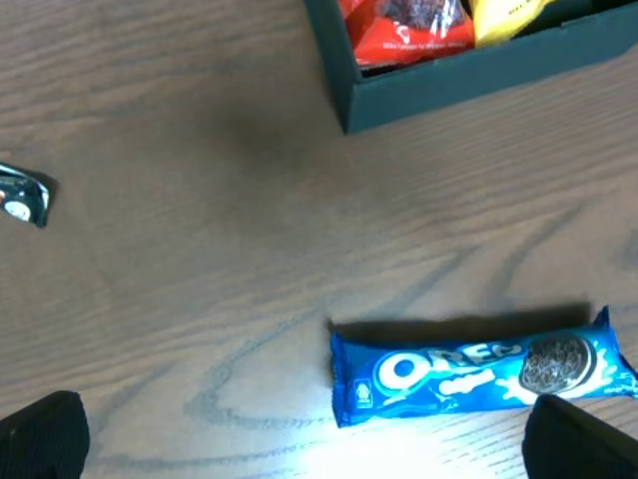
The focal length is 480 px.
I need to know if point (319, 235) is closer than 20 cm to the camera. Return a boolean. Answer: False
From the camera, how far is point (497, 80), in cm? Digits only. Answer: 31.7
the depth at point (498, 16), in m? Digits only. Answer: 0.295
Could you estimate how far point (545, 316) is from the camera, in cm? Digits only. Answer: 32.3
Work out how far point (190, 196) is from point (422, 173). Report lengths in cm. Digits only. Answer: 16.1
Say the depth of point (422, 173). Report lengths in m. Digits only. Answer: 0.335
